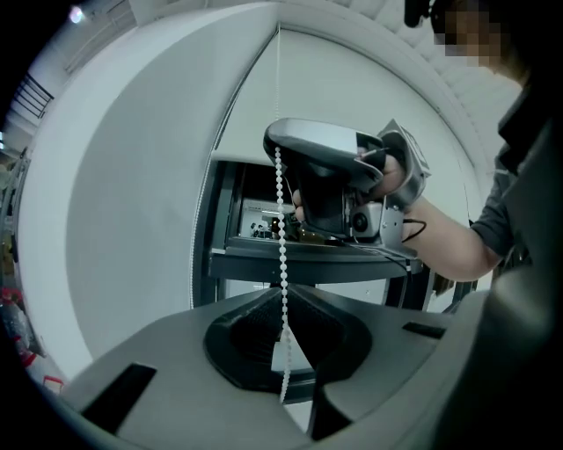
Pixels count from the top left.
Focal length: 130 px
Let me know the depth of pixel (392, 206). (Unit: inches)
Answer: Approximately 4.3 in.
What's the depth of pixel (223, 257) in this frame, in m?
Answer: Depth: 0.301 m.
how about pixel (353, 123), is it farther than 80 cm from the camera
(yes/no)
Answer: No
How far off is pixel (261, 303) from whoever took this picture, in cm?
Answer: It's about 7.3 cm away.
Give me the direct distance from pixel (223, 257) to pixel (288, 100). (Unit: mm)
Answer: Roughly 466 mm.
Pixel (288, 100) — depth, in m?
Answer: The camera is 0.299 m from pixel (288, 100).
